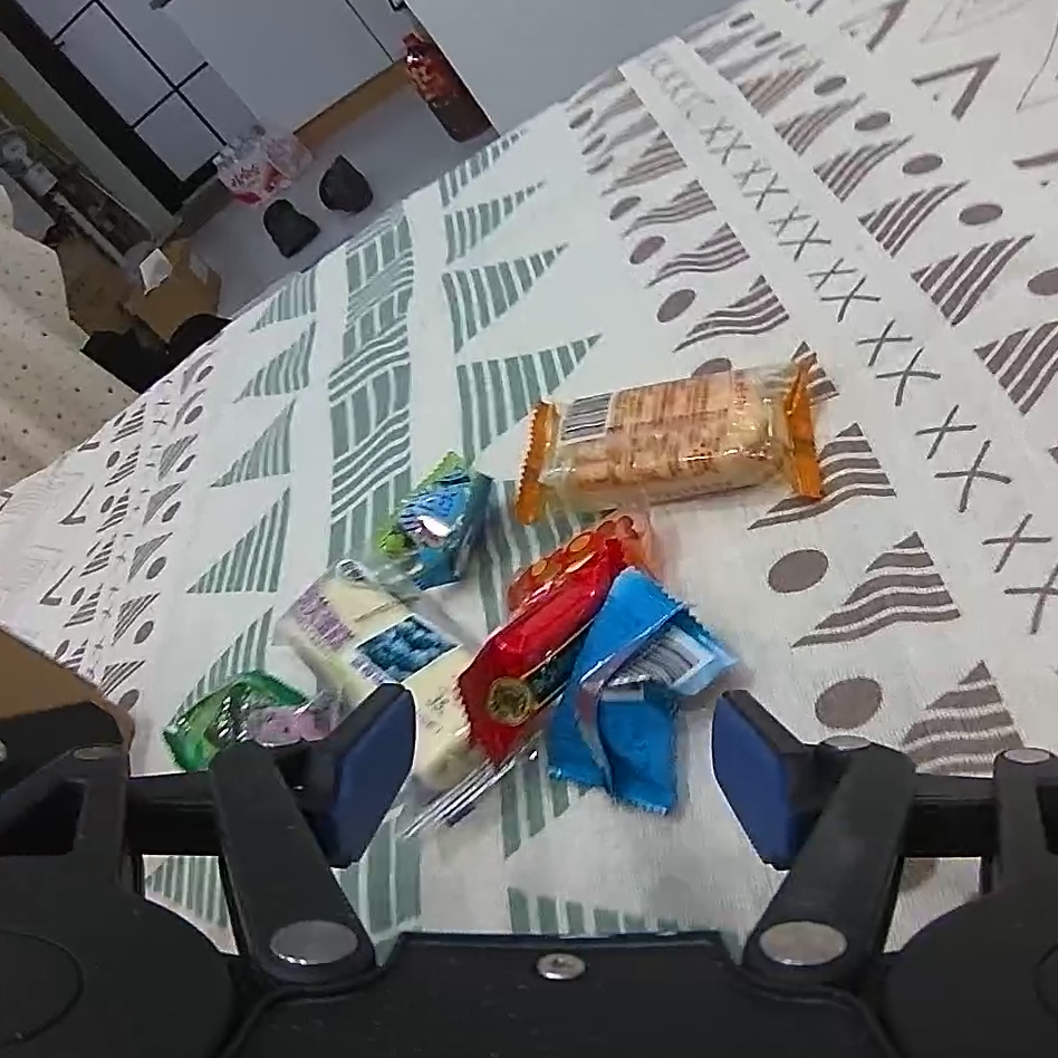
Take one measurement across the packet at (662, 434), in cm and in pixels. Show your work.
True size ≈ 3.9 cm
Opposite edges: (658, 383), (669, 499)
Size in the image = √((669 − 658)² + (499 − 383)²) = 117 px
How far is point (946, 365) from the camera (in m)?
0.240
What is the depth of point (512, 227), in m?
0.439
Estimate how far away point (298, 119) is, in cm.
241.3
